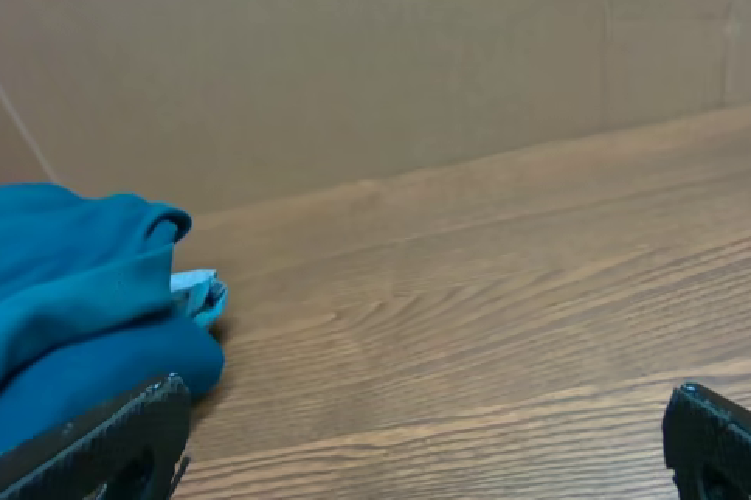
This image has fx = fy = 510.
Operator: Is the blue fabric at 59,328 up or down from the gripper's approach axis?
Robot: Down
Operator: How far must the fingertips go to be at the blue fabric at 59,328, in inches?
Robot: About 10.1 inches
